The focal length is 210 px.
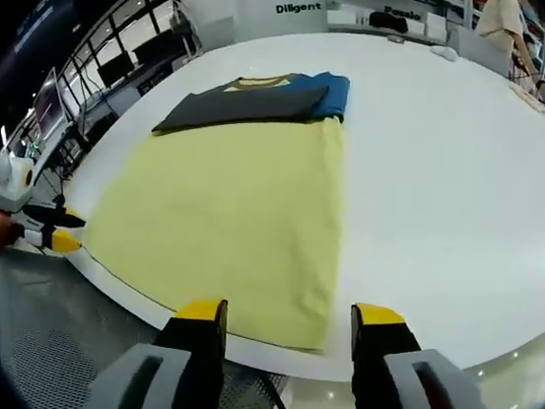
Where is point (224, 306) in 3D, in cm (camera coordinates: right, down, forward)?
(-2.5, 5.2, 9.4)

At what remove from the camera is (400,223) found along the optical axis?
148mm

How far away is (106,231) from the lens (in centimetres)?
21.8

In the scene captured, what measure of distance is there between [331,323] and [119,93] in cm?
256.1

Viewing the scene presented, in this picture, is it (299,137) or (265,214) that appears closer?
(265,214)

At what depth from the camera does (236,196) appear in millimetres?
199

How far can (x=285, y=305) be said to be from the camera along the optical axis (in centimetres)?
13.2

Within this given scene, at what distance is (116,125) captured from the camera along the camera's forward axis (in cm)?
51.6

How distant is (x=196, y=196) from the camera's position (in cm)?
21.2

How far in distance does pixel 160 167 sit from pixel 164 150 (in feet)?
0.135

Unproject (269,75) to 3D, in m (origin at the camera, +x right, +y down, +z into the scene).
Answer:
(-0.009, -0.286, 0.397)

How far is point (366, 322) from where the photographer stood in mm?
73

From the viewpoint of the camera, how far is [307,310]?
0.126m

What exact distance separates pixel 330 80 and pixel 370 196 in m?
0.230

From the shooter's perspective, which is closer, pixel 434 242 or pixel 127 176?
pixel 434 242

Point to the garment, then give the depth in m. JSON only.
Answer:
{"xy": [229, 220], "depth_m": 0.185}

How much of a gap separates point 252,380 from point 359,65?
1.842 ft

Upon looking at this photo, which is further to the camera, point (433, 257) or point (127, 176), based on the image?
point (127, 176)
